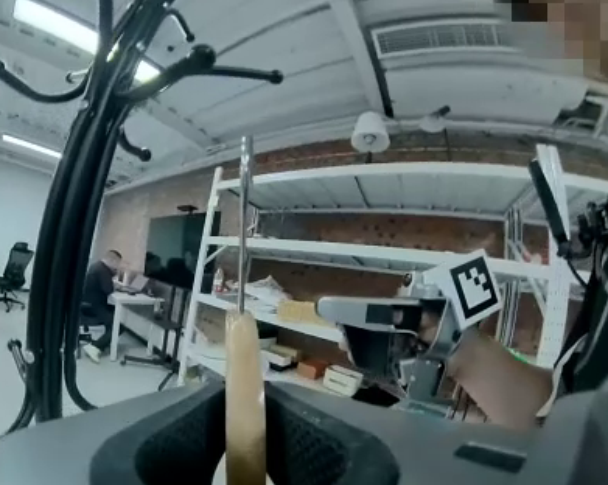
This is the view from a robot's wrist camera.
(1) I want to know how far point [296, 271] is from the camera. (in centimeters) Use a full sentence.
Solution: The estimated depth of point [296, 271] from the camera is 197.9 centimeters.
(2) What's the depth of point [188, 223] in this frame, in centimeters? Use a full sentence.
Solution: The depth of point [188, 223] is 201.3 centimeters.
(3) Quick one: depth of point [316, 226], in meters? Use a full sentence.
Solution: The z-distance from the camera to point [316, 226] is 1.991 meters.
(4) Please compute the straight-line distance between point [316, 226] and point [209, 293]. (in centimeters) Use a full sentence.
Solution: The actual distance between point [316, 226] and point [209, 293] is close to 103.2 centimeters.
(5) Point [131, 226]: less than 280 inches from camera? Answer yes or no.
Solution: yes
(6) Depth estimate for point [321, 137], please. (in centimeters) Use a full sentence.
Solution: From the viewpoint of this photo, point [321, 137] is 220.2 centimeters away.
